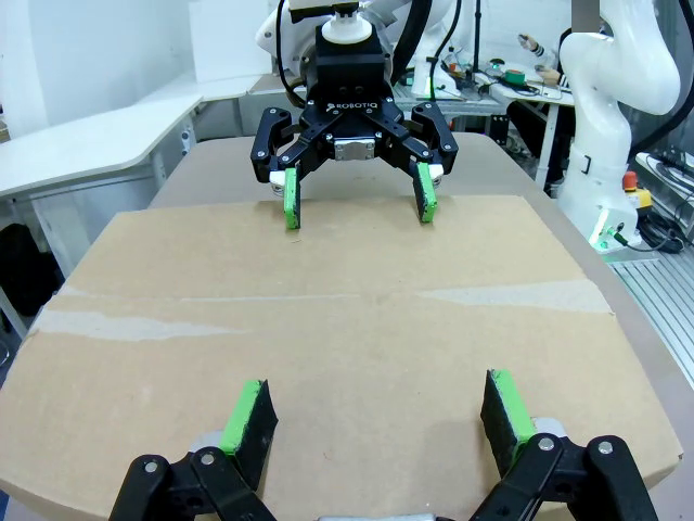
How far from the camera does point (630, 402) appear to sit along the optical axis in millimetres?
143

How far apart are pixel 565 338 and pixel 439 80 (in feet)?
5.367

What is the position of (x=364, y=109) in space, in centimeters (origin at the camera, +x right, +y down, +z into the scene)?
(1.4, -12.2, 29.0)

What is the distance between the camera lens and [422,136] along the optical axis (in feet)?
0.996

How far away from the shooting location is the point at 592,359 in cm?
16.5

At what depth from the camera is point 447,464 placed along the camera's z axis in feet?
0.438

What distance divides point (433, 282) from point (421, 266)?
15 mm

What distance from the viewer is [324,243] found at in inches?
9.86

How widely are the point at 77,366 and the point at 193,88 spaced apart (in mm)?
1821

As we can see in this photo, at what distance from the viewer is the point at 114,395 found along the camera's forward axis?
156 millimetres

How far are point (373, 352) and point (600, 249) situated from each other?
64.0cm

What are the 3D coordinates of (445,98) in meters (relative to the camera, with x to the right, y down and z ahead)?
(0.412, -0.707, 1.521)

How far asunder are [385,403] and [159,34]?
257.2cm

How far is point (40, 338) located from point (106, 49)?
6.405 feet

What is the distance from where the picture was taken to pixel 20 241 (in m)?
1.278

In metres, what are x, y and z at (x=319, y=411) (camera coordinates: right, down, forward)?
(-0.011, 0.060, 0.154)

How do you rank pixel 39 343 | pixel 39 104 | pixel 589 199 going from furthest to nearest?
pixel 39 104
pixel 589 199
pixel 39 343

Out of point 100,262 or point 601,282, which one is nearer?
point 100,262

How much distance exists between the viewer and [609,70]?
477 millimetres

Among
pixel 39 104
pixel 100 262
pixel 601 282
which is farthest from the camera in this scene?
pixel 39 104

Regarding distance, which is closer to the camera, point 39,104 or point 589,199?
point 589,199

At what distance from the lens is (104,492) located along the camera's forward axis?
118mm

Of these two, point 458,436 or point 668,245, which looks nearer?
point 458,436
